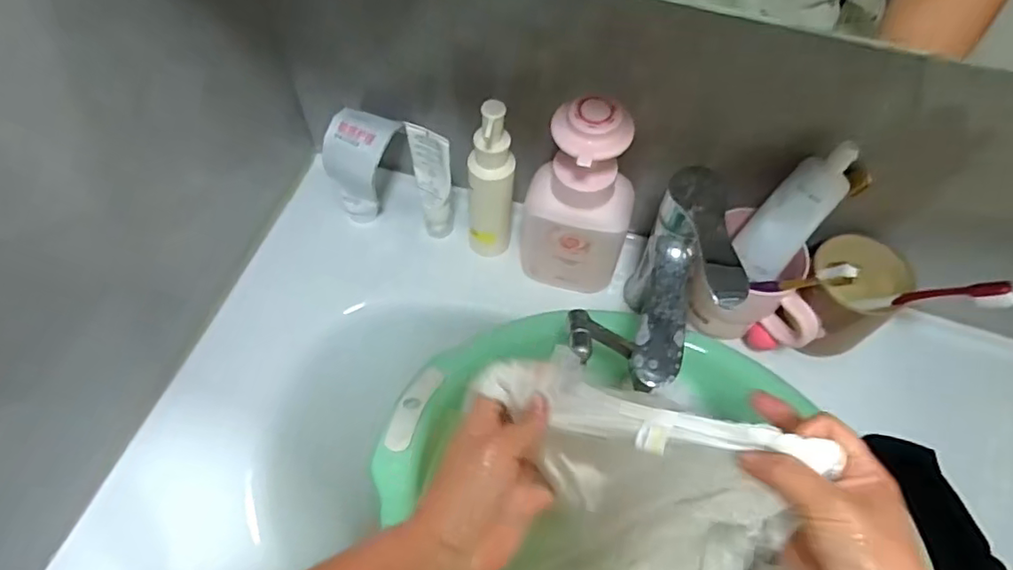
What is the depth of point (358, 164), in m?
0.566
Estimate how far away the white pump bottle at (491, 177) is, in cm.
53.1
